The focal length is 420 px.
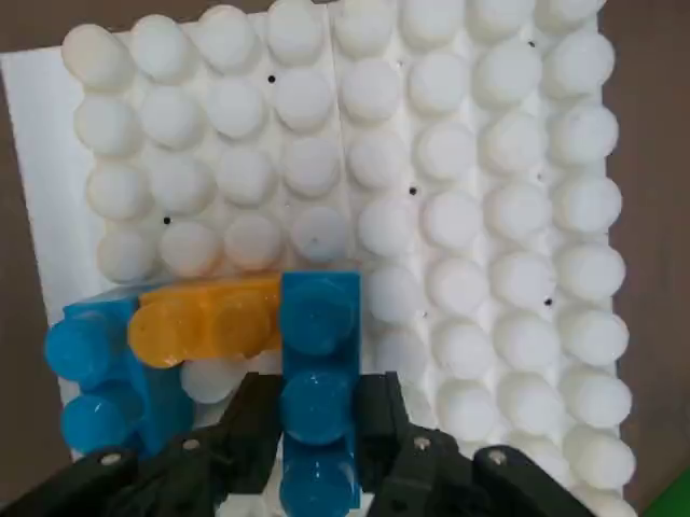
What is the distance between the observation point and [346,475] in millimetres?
134

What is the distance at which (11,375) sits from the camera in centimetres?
23.2

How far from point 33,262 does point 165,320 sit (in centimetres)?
12.3

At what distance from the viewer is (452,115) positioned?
7.58 inches

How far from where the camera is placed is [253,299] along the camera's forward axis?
0.539 feet

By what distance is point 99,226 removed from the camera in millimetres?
219

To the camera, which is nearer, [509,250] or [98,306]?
[98,306]

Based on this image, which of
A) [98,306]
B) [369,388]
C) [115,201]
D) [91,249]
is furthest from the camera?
[91,249]

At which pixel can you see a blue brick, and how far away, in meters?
[318,393], 0.128 meters

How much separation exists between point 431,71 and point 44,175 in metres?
0.204

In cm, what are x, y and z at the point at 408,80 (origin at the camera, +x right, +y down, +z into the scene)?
(2.8, -8.5, 19.3)

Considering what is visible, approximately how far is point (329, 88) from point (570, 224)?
12.8 centimetres

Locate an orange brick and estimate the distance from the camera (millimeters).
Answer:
(206, 319), 167 millimeters

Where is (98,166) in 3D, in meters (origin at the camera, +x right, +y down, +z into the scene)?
(-0.120, -0.046, 0.198)

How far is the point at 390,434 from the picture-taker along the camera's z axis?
109 millimetres

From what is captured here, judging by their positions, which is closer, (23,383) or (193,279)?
(193,279)

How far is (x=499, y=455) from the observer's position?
95 mm

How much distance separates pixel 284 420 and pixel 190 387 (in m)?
0.094

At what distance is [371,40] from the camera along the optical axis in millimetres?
186
